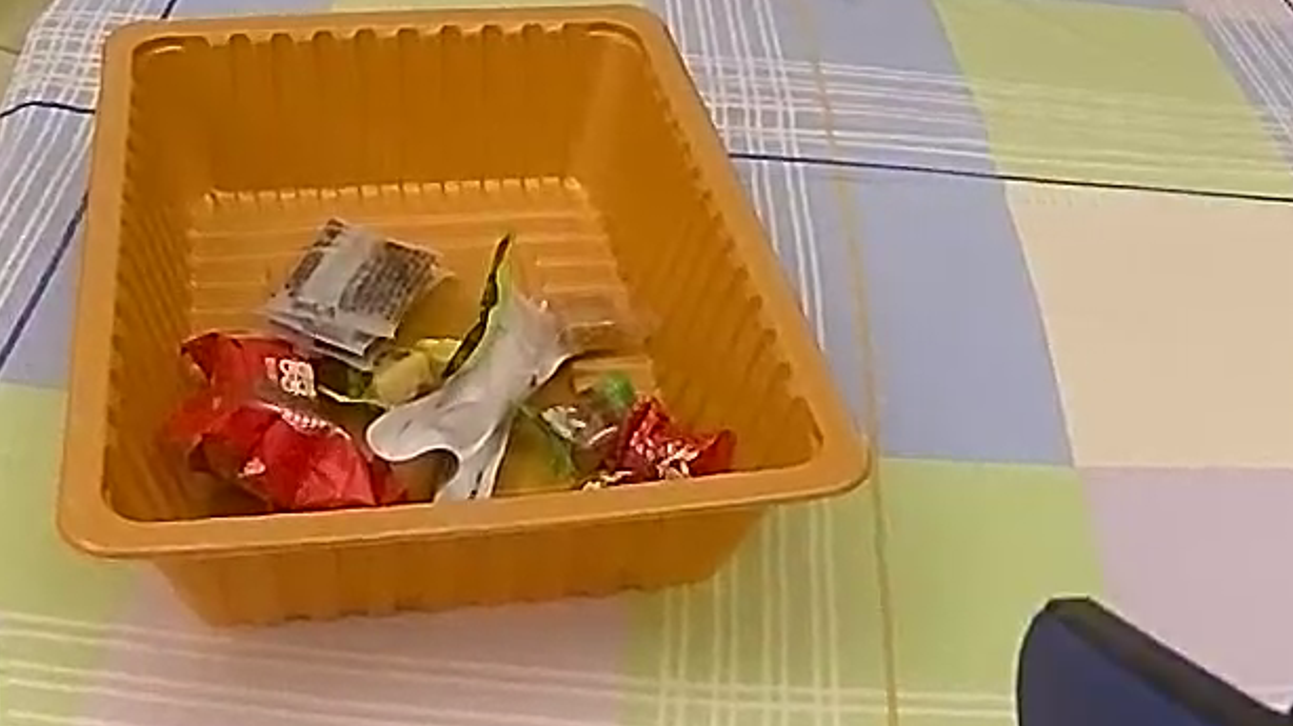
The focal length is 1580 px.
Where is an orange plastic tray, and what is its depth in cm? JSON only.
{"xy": [565, 137], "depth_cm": 62.3}
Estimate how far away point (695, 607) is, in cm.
45.4
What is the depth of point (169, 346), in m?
0.506
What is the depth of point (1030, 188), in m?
0.642
